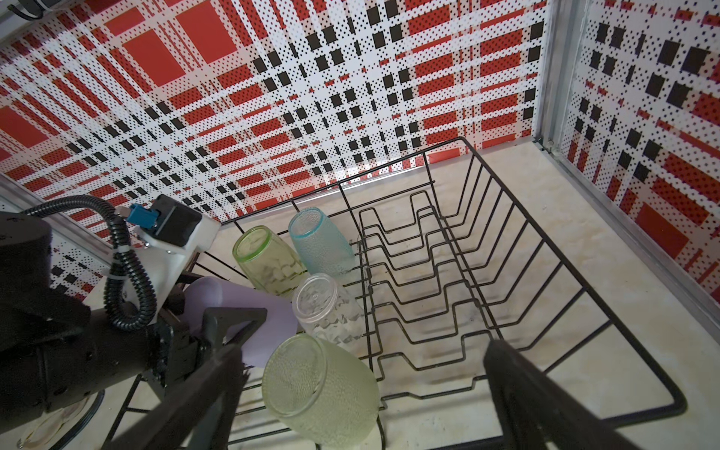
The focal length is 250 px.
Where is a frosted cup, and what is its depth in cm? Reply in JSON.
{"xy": [321, 392], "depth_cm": 18.4}
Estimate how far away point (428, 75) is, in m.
0.478
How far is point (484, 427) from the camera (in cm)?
24.7
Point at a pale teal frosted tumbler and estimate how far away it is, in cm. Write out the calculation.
Pixel: (323, 249)
Edge pixels: (300, 210), (339, 275)
Size in pixels = sqrt((339 - 300)^2 + (275 - 210)^2) = 76 px
Physical size: about 10.5 cm
Depth = focal length * physical size / size in pixels = 250 * 10.5 / 76 = 34.5 cm
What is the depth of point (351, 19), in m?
0.420
